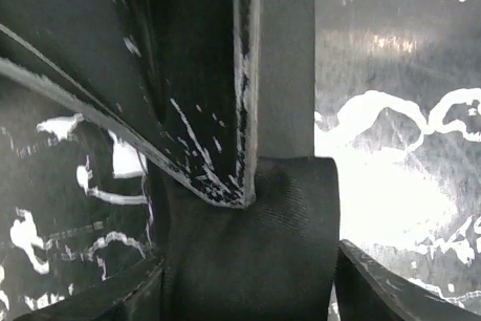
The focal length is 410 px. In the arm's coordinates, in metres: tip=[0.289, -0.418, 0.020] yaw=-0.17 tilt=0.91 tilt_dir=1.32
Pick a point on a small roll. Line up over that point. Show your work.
Small roll: at (244, 256)
Going straight down, the gripper lands at: (260, 248)
Error right in the picture ≈ -0.007 m
Error up in the picture ≈ 0.000 m
Picture right, in the arm's axes = (cos(yaw), sin(yaw)) = (cos(-0.17), sin(-0.17)) = (0.986, -0.169)
Picture up, in the arm's axes = (-sin(yaw), cos(yaw)) = (0.169, 0.986)
Move = error right × picture right + error up × picture up = -0.007 × (0.986, -0.169) + 0.000 × (0.169, 0.986) = (-0.007, 0.001) m
Goal = tip + move = (0.289, -0.418) + (-0.007, 0.001) = (0.282, -0.417) m
Length of the move = √((-0.007)² + 0.001²) = 0.007 m
Lined up before the move (within 0.02 m)? 0.007 < 0.02, so yes
